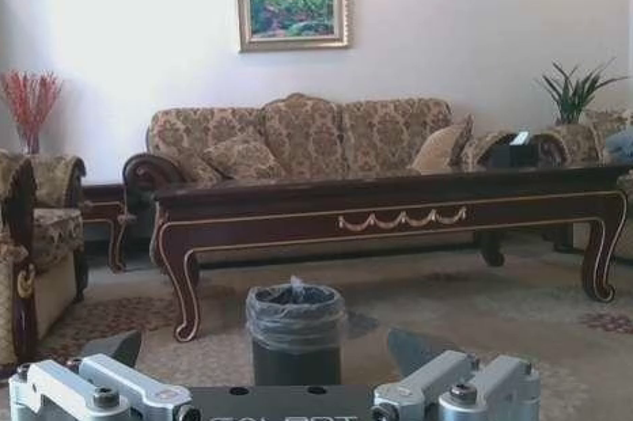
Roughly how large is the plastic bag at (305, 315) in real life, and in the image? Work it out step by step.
Real size ≈ 23.1 cm
Edge pixels: (246, 315), (345, 315)
Size in the image = 345 - 246 = 99 px
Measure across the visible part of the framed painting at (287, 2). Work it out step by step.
Real size ≈ 77.9 cm
Edge pixels: (238, 4), (348, 1)
Size in the image = sqrt((348 - 238)^2 + (4 - 1)^2) = 110 px
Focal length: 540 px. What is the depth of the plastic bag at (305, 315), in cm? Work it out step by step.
Distance from the camera = focal length * real size / size in the image = 540 * 23.1 / 99 = 126.0 cm
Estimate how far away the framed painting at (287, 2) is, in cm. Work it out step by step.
Distance from the camera = focal length * real size / size in the image = 540 * 77.9 / 110 = 382.4 cm
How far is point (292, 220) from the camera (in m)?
1.788
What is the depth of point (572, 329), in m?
1.671
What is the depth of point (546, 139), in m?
2.792
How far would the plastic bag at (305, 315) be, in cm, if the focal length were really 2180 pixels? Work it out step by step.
Distance from the camera = focal length * real size / size in the image = 2180 * 23.1 / 99 = 508.7 cm
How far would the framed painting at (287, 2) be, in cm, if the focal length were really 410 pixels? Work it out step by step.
Distance from the camera = focal length * real size / size in the image = 410 * 77.9 / 110 = 290.4 cm
